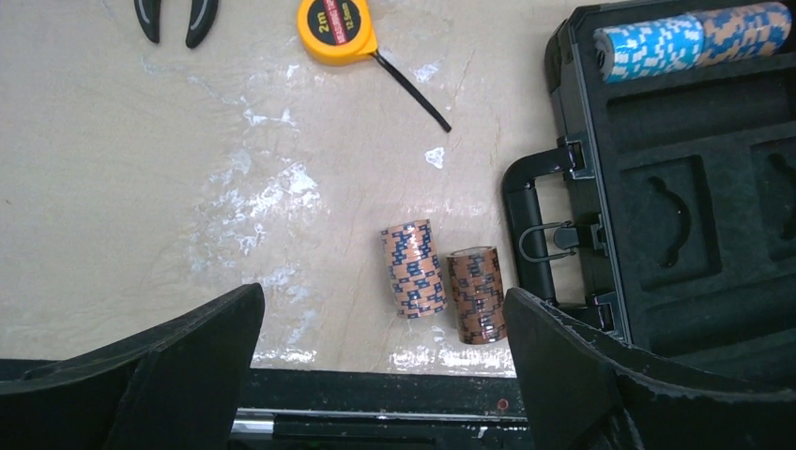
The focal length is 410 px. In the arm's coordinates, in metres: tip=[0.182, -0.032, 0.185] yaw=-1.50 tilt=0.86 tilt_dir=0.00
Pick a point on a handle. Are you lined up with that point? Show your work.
Handle: at (548, 163)
Spot straight below the gripper: (373, 260)
Offset right in the picture ≈ 0.131 m
Offset up in the picture ≈ 0.076 m
Picture right, in the arm's axes = (cos(yaw), sin(yaw)) = (cos(-1.50), sin(-1.50)) = (0.071, -0.997)
Picture up, in the arm's axes = (-sin(yaw), cos(yaw)) = (0.997, 0.071)
Move = offset right · picture right + offset up · picture up = 0.131 · (0.071, -0.997) + 0.076 · (0.997, 0.071) = (0.085, -0.125) m
New position = tip + move = (0.182, -0.032) + (0.085, -0.125) = (0.267, -0.157) m
Distance to move = √(0.085² + (-0.125)²) = 0.151 m
Lined up (within 0.02 m)? 0.151 ≥ 0.02, so no
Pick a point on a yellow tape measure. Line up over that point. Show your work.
Yellow tape measure: at (335, 25)
Spot straight below the gripper: (373, 260)
Offset right in the picture ≈ -0.031 m
Offset up in the picture ≈ 0.179 m
Picture right, in the arm's axes = (cos(yaw), sin(yaw)) = (cos(-1.50), sin(-1.50)) = (0.071, -0.997)
Picture up, in the arm's axes = (-sin(yaw), cos(yaw)) = (0.997, 0.071)
Move = offset right · picture right + offset up · picture up = -0.031 · (0.071, -0.997) + 0.179 · (0.997, 0.071) = (0.176, 0.044) m
New position = tip + move = (0.182, -0.032) + (0.176, 0.044) = (0.358, 0.012) m
Distance to move = √(0.176² + 0.044²) = 0.181 m
Lined up already (within 0.02 m)? 0.181 ≥ 0.02, so no
